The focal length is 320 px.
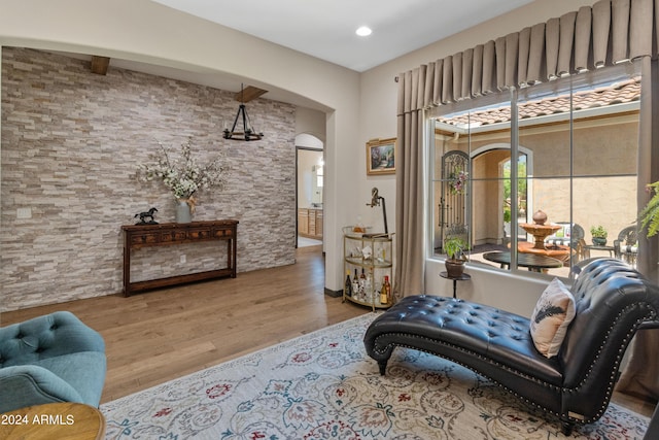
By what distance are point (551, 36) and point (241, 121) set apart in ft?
14.7

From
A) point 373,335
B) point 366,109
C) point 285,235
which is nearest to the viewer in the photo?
point 373,335

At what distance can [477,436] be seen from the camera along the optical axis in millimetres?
1795

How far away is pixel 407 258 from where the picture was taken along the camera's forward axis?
367cm

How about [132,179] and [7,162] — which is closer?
[7,162]

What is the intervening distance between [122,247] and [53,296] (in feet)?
3.05

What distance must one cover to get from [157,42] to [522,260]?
3851mm

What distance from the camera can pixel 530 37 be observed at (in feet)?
8.71

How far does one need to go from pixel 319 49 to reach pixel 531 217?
2893 millimetres

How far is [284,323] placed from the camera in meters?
3.41

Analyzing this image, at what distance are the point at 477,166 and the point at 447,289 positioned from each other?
53.0 inches

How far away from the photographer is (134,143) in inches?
178

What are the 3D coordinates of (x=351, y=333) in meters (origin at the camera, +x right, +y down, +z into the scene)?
(0.22, 1.11, 3.13)

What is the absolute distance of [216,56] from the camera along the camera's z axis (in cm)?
312

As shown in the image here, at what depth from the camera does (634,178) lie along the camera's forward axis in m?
2.42

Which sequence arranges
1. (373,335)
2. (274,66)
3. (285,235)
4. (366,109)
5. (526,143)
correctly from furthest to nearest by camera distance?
1. (285,235)
2. (366,109)
3. (274,66)
4. (526,143)
5. (373,335)

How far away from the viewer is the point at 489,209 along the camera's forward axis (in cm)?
327

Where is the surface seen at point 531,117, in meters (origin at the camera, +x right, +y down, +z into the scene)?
(1.84, -0.93, 2.91)

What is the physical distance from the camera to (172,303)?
4.05 meters

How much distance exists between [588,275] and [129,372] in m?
3.38

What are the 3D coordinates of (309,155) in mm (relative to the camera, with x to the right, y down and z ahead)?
(-693, -2240, 11062)

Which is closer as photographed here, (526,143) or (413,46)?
(526,143)

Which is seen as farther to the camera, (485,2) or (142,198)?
(142,198)
